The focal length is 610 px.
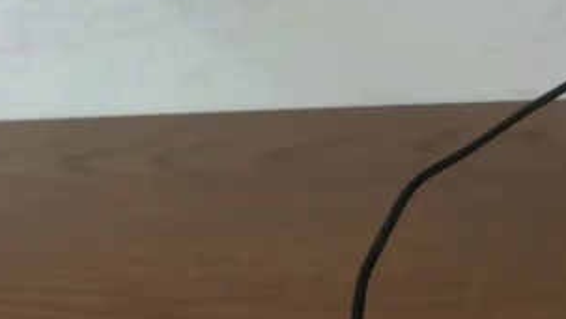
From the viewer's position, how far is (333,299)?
36.2 centimetres

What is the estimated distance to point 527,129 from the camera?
521 mm

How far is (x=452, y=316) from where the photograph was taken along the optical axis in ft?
1.093

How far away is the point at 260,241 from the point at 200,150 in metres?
0.173

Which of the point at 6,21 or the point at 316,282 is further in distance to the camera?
the point at 6,21

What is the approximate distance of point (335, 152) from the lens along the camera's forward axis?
0.535m

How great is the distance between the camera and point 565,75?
576mm

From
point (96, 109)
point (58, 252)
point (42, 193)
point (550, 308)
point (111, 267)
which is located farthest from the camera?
point (96, 109)

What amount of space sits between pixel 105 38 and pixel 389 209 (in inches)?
14.22

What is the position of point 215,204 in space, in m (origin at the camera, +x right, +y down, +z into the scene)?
(-0.052, 0.036, 0.485)

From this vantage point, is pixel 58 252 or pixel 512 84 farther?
pixel 512 84

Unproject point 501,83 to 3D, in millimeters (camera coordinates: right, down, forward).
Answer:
(218, -76, 591)

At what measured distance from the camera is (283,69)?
2.049ft

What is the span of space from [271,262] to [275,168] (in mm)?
132

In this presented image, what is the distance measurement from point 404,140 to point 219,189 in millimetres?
167

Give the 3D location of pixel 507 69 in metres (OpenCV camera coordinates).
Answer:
(0.221, -0.088, 0.585)

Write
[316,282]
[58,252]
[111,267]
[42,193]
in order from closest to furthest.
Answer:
1. [316,282]
2. [111,267]
3. [58,252]
4. [42,193]

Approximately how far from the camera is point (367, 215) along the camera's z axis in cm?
43.9

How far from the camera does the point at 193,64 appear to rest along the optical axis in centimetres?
63.7

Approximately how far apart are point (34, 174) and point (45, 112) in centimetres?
13.1

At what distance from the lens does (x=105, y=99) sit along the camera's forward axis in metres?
0.673

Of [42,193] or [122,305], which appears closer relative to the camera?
[122,305]

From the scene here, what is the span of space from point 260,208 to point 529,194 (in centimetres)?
20.1
